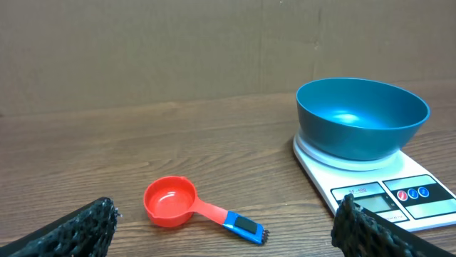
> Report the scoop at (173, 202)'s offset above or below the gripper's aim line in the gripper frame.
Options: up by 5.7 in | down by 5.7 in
down by 5.7 in
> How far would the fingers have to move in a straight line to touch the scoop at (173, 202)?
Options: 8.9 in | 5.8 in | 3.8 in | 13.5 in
8.9 in
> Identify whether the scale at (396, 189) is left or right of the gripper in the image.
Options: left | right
right
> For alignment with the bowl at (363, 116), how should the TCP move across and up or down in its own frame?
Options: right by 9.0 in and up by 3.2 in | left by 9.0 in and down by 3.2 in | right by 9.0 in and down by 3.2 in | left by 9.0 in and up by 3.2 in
right by 9.0 in and down by 3.2 in
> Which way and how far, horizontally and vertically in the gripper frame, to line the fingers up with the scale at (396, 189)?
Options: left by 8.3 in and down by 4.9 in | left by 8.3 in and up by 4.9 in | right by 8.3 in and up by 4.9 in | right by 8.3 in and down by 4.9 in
right by 8.3 in and down by 4.9 in
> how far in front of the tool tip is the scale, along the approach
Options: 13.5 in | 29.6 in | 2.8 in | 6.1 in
6.1 in
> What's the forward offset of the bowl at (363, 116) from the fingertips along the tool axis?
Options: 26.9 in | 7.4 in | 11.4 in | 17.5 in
11.4 in
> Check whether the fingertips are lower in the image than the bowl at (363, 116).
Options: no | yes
yes
